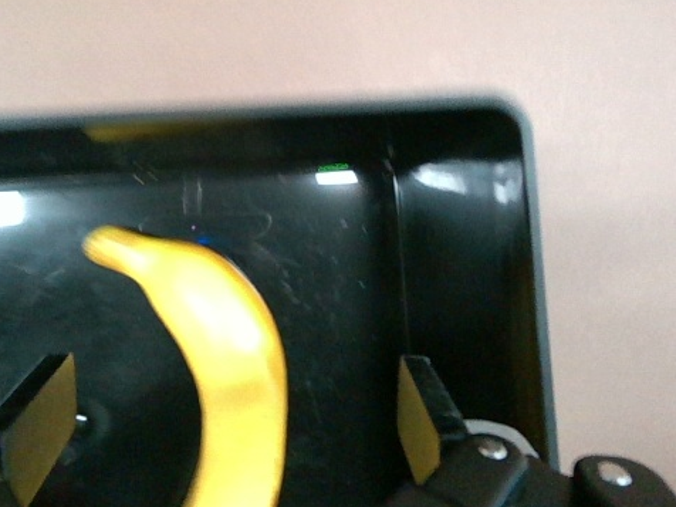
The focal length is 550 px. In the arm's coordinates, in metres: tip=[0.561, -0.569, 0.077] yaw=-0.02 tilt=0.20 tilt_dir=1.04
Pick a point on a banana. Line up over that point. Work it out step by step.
Banana: at (217, 365)
Where the gripper would land: (234, 367)
Gap right in the image ≈ -0.006 m
Gap up in the image ≈ 0.001 m
Image right, in the arm's axes = (cos(yaw), sin(yaw)) = (cos(-0.02), sin(-0.02)) = (1.000, -0.020)
Image up, in the arm's axes = (-sin(yaw), cos(yaw)) = (0.020, 1.000)
Move = gap right × image right + gap up × image up = -0.006 × (1.000, -0.020) + 0.001 × (0.020, 1.000) = (-0.006, 0.001) m
New position = tip + move = (0.561, -0.569) + (-0.006, 0.001) = (0.555, -0.568) m
Distance to move = √((-0.006)² + 0.001²) = 0.006 m
Lined up to begin with (within 0.02 m)? 0.006 < 0.02, so yes
